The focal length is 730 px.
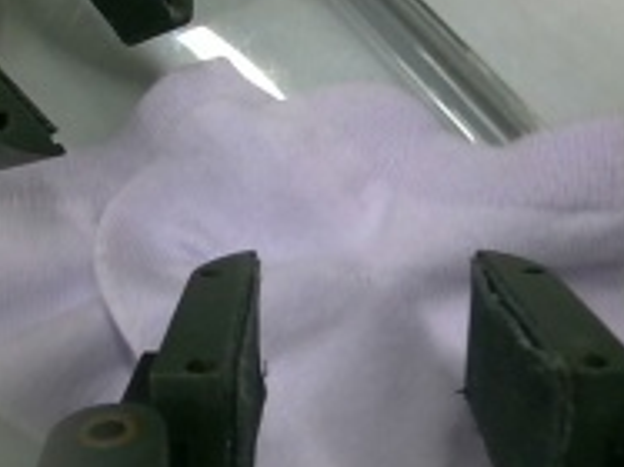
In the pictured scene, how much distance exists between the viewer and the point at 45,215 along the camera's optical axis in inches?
5.22

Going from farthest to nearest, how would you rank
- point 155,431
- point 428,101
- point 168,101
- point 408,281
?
point 428,101, point 168,101, point 408,281, point 155,431

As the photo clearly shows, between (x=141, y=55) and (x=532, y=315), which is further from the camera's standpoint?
(x=141, y=55)

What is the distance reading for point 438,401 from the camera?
0.10 m

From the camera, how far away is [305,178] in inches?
4.83

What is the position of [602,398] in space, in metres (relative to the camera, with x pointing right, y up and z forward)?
(0.027, -0.015, 0.067)

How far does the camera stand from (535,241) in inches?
4.30

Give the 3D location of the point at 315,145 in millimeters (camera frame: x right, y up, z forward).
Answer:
(1, 15, 126)

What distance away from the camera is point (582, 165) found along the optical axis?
11.2cm

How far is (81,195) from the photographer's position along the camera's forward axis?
13.6 centimetres

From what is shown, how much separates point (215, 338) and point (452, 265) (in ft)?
0.16

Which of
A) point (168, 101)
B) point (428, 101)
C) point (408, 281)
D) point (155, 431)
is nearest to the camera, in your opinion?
point (155, 431)

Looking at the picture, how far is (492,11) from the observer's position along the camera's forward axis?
0.17 m

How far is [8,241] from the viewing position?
0.13 m

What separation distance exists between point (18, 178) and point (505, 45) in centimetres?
11.1

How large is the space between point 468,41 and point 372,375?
9.6cm

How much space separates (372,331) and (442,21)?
0.09 m

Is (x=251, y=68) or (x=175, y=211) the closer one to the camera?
(x=175, y=211)

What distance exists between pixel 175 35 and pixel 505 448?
0.13 m

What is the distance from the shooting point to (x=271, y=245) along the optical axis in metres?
0.12

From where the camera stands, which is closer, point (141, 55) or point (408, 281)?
point (408, 281)

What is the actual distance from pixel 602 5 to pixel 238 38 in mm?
86

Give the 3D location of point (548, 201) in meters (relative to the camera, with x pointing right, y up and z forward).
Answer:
(0.036, 0.005, 0.110)
